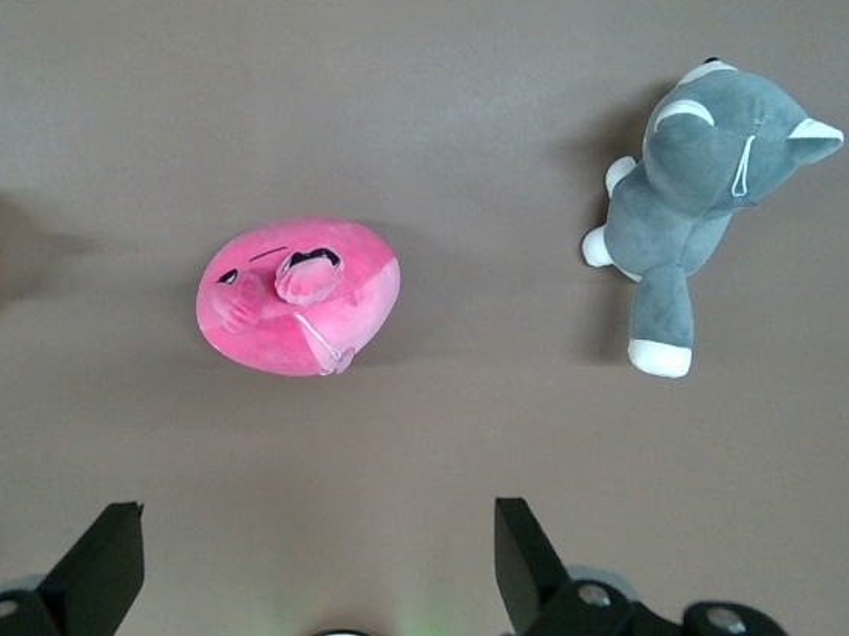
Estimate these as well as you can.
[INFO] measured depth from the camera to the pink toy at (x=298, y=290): 448mm.
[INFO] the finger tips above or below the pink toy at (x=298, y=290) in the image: Below.
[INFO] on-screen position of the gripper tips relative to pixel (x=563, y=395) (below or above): Below.
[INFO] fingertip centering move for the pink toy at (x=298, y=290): 31mm to the left / 28mm up.
